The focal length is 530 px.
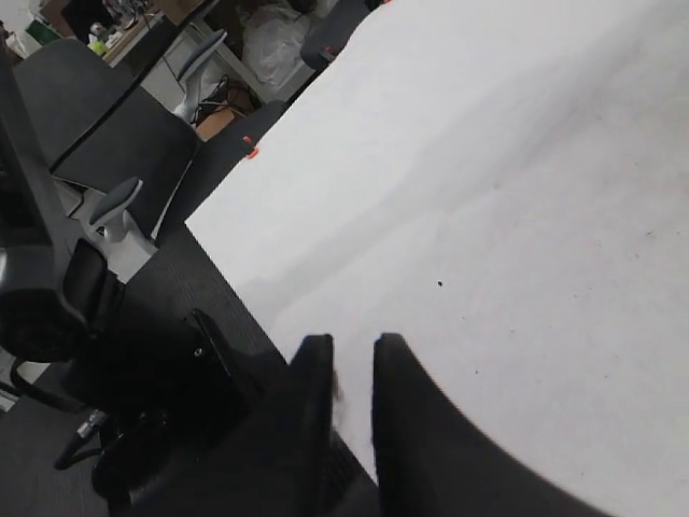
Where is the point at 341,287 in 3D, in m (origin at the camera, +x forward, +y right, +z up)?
(0.424, -0.008, -0.041)

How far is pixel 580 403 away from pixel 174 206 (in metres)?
1.594

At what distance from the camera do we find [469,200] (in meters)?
0.391

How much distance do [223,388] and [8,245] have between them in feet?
0.619

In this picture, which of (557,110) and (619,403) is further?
(557,110)

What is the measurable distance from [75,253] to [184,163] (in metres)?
1.499

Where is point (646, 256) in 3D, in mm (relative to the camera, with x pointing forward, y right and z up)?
(282, 156, -11)

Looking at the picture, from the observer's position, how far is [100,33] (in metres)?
3.037

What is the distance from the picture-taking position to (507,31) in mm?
499

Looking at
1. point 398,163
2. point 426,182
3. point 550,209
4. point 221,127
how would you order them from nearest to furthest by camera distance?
point 550,209 → point 426,182 → point 398,163 → point 221,127

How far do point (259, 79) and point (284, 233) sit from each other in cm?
220.2

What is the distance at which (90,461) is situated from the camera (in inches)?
19.57

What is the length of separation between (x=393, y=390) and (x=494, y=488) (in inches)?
1.16

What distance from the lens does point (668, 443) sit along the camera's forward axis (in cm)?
22.5

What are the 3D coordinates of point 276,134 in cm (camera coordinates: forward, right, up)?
(70.2, -10.1, 13.6)

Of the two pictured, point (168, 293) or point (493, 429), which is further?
point (168, 293)

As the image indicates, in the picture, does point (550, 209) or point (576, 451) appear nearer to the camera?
point (576, 451)

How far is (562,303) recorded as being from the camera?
0.295 metres

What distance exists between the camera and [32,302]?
1.180ft

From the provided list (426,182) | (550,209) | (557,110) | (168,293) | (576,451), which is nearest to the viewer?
(576,451)

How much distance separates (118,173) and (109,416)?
4.388 ft

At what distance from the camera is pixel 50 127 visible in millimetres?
1594

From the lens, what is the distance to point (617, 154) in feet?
1.095
